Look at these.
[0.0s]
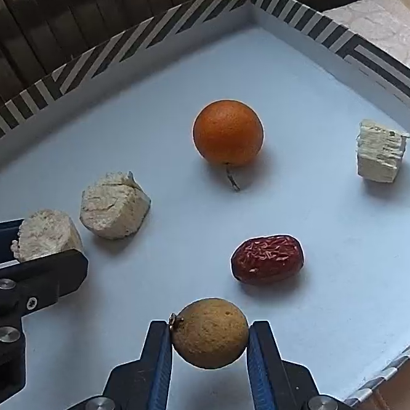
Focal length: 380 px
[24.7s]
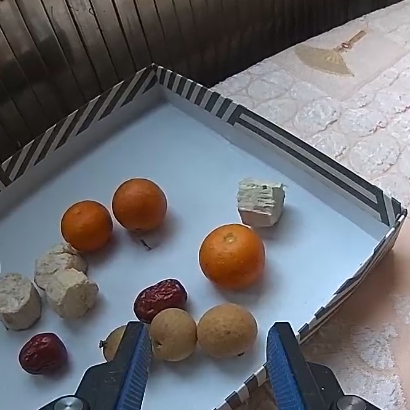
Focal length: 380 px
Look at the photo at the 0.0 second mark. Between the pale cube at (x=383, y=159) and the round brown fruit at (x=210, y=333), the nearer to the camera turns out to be the round brown fruit.
